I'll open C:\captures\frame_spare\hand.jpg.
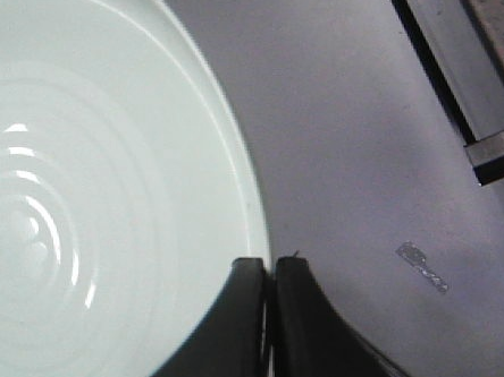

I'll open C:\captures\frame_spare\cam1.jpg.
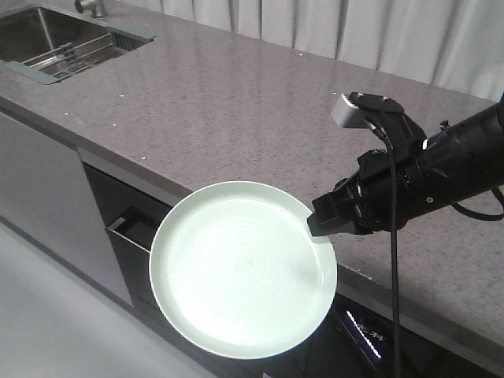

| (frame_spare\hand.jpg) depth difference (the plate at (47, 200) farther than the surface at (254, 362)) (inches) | 3.1 |
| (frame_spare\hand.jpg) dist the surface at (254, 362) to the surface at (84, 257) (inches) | 3.4 |
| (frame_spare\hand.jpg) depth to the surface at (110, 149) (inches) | 5.9 |
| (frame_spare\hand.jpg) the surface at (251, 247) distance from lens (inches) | 5.1 |
